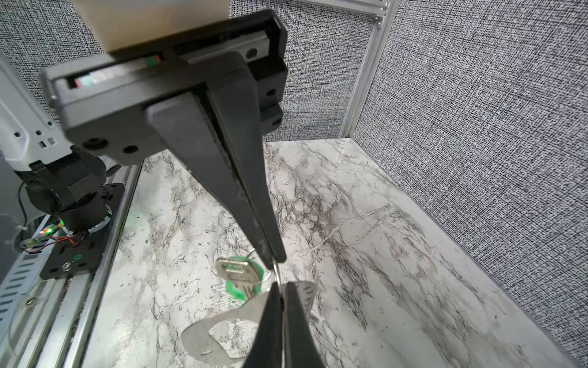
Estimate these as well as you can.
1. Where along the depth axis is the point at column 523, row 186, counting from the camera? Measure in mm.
410 mm.
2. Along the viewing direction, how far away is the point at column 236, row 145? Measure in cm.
8.7 cm.
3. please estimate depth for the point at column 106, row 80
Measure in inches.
3.0 in.
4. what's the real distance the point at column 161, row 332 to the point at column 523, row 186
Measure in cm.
68.7 cm.
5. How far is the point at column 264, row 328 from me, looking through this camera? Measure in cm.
6.7 cm.
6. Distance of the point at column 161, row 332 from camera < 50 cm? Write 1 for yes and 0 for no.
1
